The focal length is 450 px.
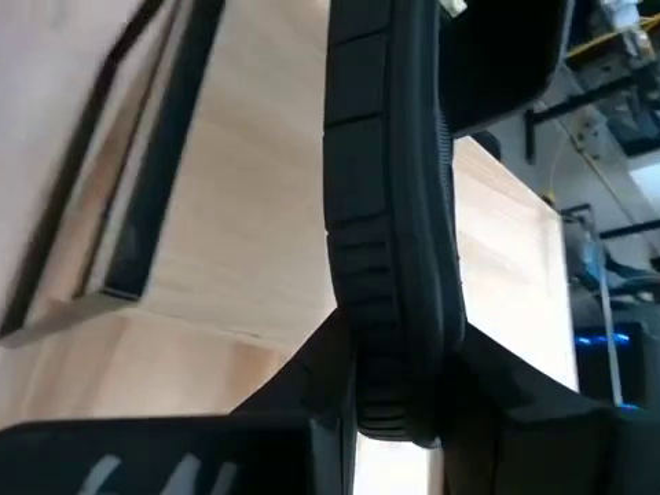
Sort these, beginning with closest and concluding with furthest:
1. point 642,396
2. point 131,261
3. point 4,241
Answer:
point 131,261
point 4,241
point 642,396

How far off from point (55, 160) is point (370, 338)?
0.911ft

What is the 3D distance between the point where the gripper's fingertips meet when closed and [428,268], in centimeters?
3.2

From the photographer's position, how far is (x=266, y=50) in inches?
8.85

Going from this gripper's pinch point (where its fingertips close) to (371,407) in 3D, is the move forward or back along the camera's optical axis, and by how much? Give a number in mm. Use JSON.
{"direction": "back", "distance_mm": 20}

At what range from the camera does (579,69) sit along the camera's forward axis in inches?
126.25

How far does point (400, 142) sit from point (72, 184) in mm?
273

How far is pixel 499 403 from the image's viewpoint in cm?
6.0

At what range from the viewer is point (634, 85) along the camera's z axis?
8.135 ft

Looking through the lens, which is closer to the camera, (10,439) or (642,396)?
(10,439)

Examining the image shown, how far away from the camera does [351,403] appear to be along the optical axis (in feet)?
0.229

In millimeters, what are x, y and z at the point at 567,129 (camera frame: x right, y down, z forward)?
(1955, -969, 3549)

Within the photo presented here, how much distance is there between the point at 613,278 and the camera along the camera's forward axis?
302.8 cm

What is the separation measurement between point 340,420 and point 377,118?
52 millimetres

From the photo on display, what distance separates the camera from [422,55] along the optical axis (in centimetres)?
8.1

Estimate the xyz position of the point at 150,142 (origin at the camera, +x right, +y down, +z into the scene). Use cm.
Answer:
(-5.6, -3.3, 14.3)

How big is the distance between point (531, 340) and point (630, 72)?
274.0 centimetres

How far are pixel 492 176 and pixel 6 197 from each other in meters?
0.331

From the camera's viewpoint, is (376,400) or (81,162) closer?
(376,400)

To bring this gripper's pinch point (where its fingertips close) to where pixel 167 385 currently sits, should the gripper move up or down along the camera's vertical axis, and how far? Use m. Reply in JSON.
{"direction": "down", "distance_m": 0.073}

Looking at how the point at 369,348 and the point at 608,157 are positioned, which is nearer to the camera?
the point at 369,348

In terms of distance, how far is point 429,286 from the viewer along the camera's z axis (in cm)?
8.0

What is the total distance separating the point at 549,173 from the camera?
3.100 meters

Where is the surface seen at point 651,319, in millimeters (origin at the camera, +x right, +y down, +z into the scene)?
(1901, 428, 2511)

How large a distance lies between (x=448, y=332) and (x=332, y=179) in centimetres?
3.6

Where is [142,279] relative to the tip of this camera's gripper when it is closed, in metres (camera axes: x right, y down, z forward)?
(-0.070, -0.010, 0.021)

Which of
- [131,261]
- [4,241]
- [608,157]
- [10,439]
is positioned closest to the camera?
[10,439]
